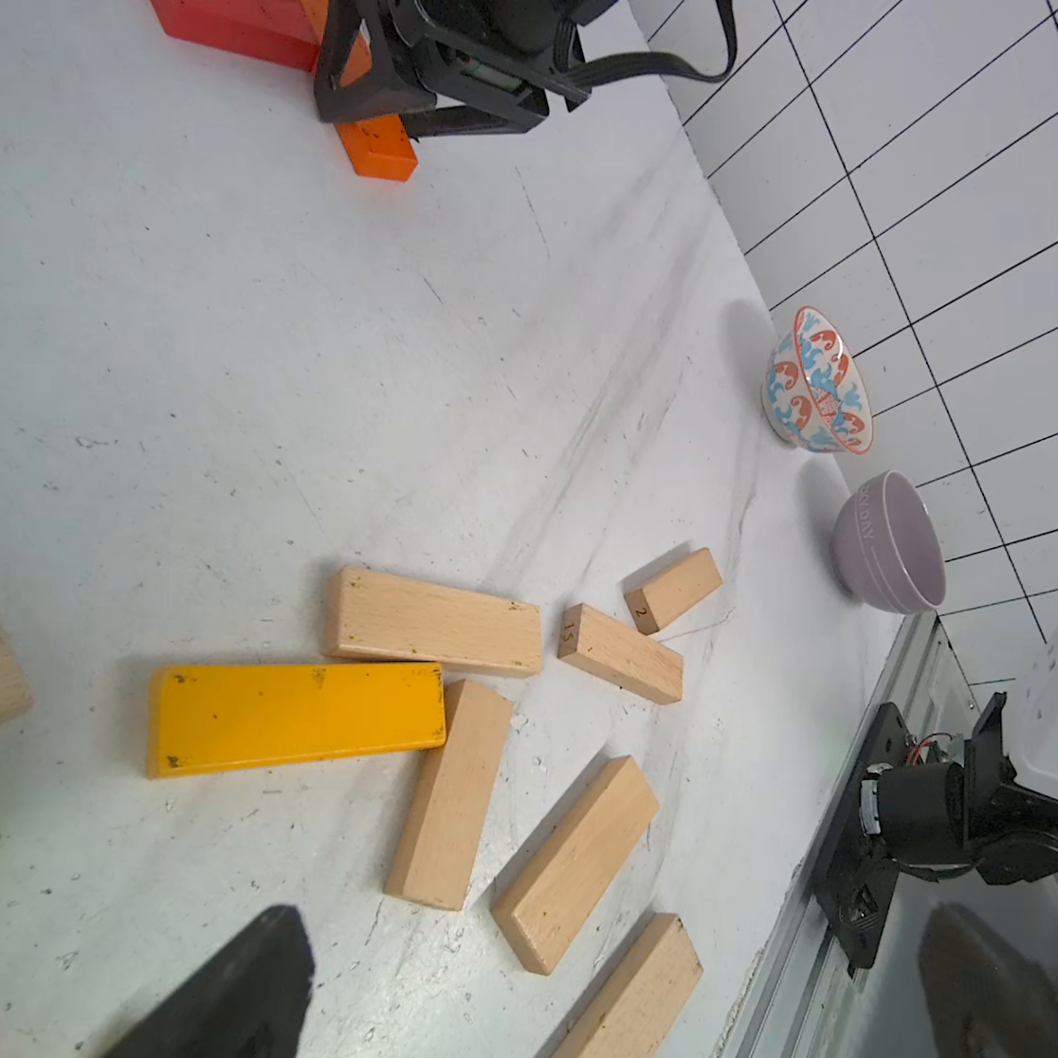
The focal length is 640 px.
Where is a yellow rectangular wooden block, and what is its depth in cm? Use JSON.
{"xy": [229, 717], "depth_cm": 19.2}
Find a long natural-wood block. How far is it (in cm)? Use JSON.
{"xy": [545, 906], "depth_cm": 25.0}
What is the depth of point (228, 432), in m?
0.228
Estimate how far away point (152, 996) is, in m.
0.173
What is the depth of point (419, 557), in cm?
27.0
